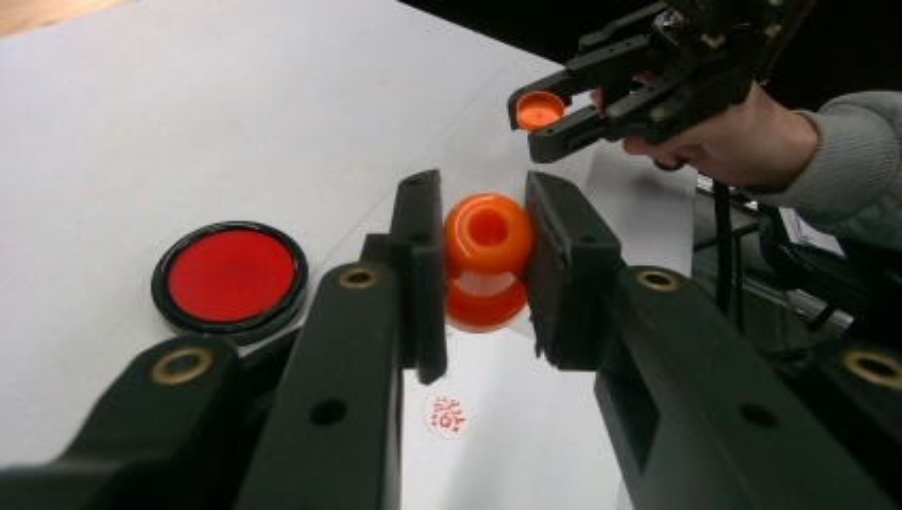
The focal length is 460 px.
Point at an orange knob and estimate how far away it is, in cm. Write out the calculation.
Pixel: (486, 224)
Endpoints: (488, 194), (488, 330)
Span in the image = 330 - 194 = 136 px
True span ~ 3.0 cm
Distance = focal length * true span / span in the image = 460 * 3.0 / 136 = 10.1 cm
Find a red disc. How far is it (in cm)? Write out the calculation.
Pixel: (232, 270)
Endpoints: (169, 276), (292, 276)
Span in the image = 292 - 169 = 123 px
True span ~ 5.5 cm
Distance = focal length * true span / span in the image = 460 * 5.5 / 123 = 20.6 cm
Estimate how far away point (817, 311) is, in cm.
126.2
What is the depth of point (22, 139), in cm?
26.3
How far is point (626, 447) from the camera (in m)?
0.07
